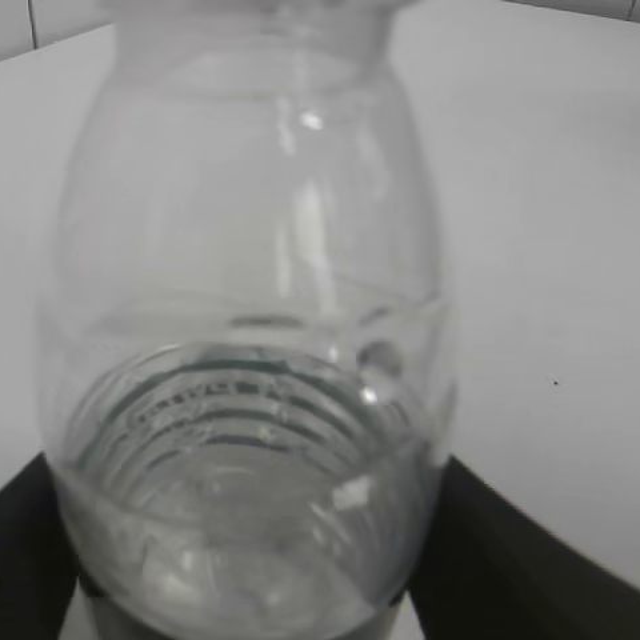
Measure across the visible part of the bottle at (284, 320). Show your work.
Actual span: about 15.9 cm
Edge pixels: (38, 320), (447, 320)
Span in the image = 447 - 38 = 409 px
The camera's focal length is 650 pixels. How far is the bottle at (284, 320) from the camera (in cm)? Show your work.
Distance = focal length * actual span / span in the image = 650 * 15.9 / 409 = 25.3 cm
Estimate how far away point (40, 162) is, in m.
0.359
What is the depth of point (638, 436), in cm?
21.4
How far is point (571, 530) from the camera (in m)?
0.185
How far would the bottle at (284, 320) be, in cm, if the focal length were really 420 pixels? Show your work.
Distance = focal length * actual span / span in the image = 420 * 15.9 / 409 = 16.3 cm
